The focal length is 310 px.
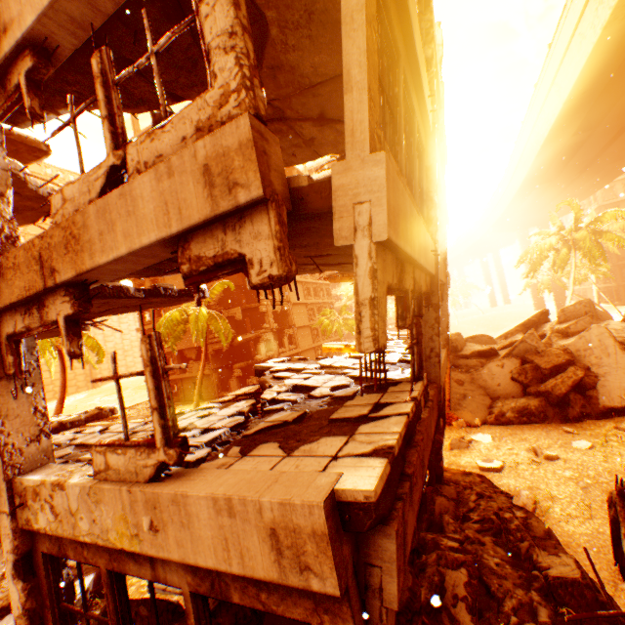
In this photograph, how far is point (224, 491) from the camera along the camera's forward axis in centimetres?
274

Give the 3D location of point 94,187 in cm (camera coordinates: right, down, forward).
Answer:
(-239, -137, 342)

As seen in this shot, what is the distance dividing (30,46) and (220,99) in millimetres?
3294

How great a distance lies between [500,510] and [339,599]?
4.83m

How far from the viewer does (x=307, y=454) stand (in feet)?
10.6

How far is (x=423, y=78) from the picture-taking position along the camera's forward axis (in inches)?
207

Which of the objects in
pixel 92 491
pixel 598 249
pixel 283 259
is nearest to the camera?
pixel 283 259

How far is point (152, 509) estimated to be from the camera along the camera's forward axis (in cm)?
310

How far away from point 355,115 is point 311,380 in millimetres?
5831

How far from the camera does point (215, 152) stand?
8.41ft

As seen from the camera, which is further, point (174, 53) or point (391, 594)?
point (174, 53)

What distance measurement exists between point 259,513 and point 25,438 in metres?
4.25

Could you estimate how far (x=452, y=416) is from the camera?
1127cm

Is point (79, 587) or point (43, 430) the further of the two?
point (79, 587)

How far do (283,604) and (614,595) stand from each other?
16.0ft

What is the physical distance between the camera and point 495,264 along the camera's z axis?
2869 inches

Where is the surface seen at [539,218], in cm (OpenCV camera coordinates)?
(3587, -1489, 4938)

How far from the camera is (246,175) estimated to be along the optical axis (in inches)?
96.1

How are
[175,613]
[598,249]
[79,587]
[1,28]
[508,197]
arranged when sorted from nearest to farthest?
[1,28], [175,613], [79,587], [598,249], [508,197]

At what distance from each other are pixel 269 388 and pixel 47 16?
6525 mm

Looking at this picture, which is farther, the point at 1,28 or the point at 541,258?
the point at 541,258

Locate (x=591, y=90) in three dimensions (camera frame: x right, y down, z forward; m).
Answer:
(16.31, -13.00, 18.28)

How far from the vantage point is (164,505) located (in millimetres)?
3023
